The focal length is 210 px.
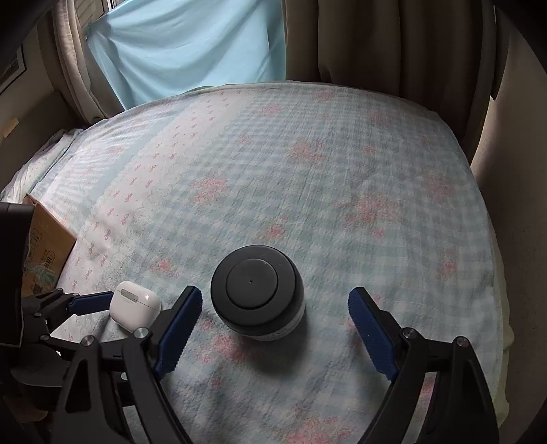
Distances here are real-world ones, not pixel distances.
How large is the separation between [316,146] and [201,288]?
206 millimetres

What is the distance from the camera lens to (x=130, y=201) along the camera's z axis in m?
0.252

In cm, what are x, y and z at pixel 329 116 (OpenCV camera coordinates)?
(8.9, -18.0, 29.3)

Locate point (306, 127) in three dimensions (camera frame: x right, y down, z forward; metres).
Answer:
(0.049, -0.149, 0.279)

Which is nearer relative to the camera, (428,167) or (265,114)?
(428,167)

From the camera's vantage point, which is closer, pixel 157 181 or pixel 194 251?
pixel 194 251

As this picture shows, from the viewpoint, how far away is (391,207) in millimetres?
174

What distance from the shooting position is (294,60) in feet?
1.452

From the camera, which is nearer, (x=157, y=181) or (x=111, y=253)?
(x=111, y=253)

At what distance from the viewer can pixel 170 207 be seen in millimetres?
227

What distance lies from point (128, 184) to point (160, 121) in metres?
0.246

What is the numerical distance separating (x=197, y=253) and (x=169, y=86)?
0.975 meters

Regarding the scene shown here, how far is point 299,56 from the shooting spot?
16.85 inches

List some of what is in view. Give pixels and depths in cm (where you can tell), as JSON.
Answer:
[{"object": "bed cover", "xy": [308, 171], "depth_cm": 22.1}, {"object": "pale blue cloth", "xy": [191, 48]}, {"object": "cardboard box", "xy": [48, 246]}, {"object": "case", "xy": [135, 305], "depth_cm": 14.5}, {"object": "black lid", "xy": [257, 294], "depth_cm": 11.1}]

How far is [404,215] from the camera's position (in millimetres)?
166

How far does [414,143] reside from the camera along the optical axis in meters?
0.228

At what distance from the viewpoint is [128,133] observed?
0.438m

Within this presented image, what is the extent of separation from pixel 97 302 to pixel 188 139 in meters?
0.295
